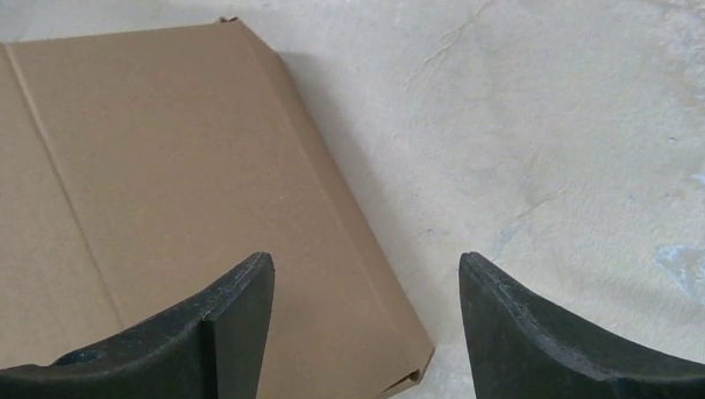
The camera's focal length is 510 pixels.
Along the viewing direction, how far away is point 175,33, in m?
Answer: 0.213
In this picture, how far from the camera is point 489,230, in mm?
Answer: 242
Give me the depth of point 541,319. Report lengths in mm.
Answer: 91
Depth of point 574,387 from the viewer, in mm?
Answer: 65
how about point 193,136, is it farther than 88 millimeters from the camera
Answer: Yes.
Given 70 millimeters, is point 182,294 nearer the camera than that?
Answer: No.
